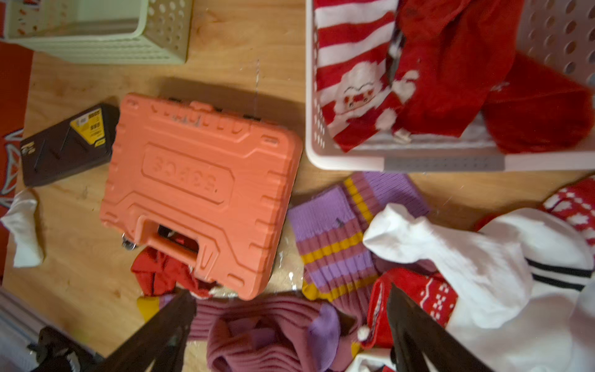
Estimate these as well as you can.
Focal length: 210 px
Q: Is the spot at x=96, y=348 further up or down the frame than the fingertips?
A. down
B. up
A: A. down
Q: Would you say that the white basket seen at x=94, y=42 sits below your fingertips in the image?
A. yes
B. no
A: B. no
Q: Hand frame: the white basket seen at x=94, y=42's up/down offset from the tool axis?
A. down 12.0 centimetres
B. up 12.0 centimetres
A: B. up 12.0 centimetres
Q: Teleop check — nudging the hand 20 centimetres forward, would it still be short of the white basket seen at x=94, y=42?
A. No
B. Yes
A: B. Yes
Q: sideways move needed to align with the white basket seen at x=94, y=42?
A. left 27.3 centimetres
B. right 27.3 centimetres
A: A. left 27.3 centimetres
